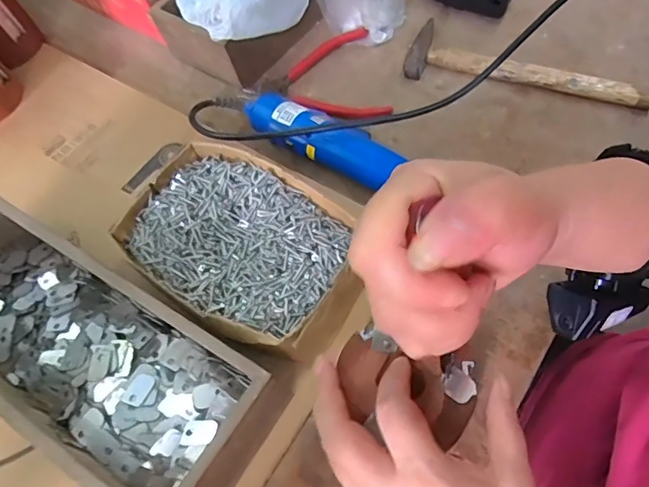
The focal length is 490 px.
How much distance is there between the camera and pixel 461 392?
0.261 meters

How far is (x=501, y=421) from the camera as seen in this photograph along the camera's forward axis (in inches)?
9.56

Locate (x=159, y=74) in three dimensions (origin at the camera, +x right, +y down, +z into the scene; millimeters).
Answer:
(-169, -183, 564)

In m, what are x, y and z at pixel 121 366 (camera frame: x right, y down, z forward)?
(-0.129, 0.080, 0.363)

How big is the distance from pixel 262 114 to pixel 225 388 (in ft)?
0.824

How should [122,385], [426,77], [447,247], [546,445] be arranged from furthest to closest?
[426,77]
[122,385]
[546,445]
[447,247]

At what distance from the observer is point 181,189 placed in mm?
412

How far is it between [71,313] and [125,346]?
7.1 cm

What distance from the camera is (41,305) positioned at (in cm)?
42.1

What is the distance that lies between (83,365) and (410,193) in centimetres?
29.7

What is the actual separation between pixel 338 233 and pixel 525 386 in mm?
180

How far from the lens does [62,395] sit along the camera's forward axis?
0.366m

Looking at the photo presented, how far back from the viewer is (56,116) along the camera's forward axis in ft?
1.780

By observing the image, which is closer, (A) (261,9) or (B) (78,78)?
(A) (261,9)

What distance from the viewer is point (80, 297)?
419 millimetres

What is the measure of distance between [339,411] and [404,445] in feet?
0.128

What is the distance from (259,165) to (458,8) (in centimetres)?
31.1

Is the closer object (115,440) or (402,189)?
(402,189)

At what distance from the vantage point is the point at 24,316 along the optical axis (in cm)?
41.8

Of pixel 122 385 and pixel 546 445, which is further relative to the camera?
pixel 122 385

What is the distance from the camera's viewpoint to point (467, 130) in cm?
45.5

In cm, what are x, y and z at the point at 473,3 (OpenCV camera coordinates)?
(16.8, -26.8, 51.5)

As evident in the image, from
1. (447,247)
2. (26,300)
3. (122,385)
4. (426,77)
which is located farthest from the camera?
(426,77)
